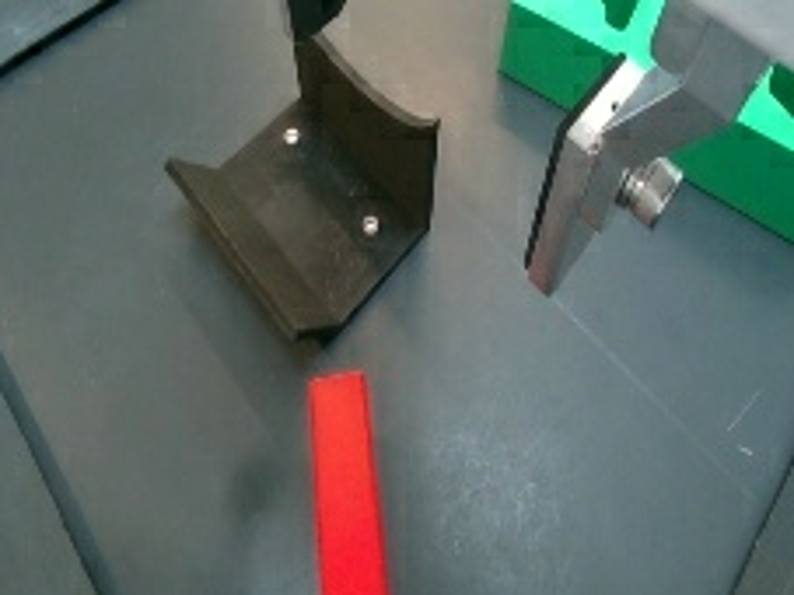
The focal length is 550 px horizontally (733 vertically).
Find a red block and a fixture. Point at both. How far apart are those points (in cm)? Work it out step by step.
Red block: at (355, 523), depth ≈ 20.9 cm
Fixture: at (316, 201), depth ≈ 34.4 cm
Gap in the image plane ≈ 10.3 cm
Depth gap = 34.4 - 20.9 = 13.5 cm
Total distance = sqrt(gap in the image plane^2 + depth gap^2) = sqrt(10.3^2 + 13.5^2) = 17.0 cm
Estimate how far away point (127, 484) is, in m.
0.275
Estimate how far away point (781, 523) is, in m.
0.258
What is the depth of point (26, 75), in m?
0.400
